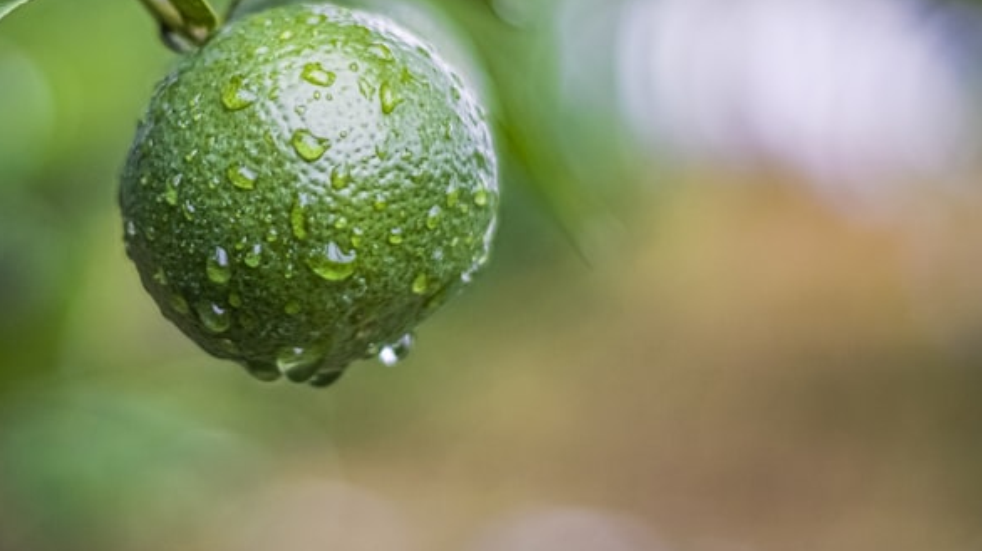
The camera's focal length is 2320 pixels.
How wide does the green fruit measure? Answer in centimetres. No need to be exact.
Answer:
6
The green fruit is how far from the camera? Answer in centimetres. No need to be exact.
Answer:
34
